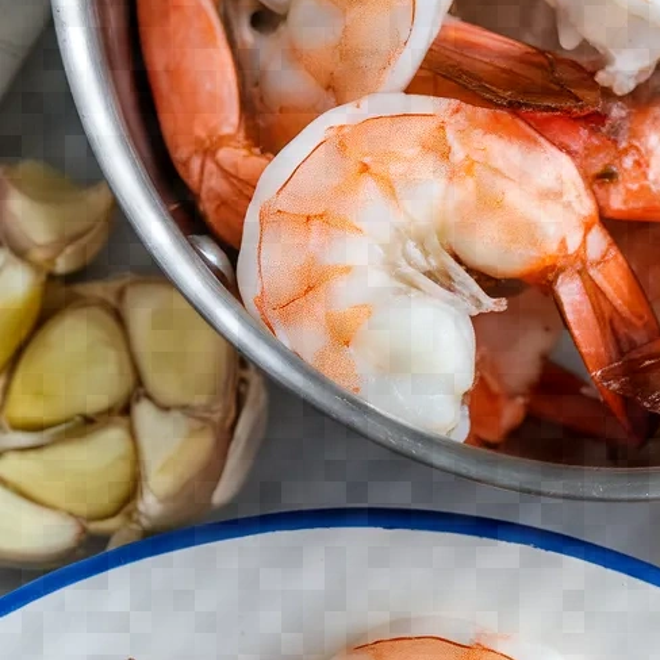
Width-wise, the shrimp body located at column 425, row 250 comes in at 49 mm.
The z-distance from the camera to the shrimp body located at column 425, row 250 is 308 mm.
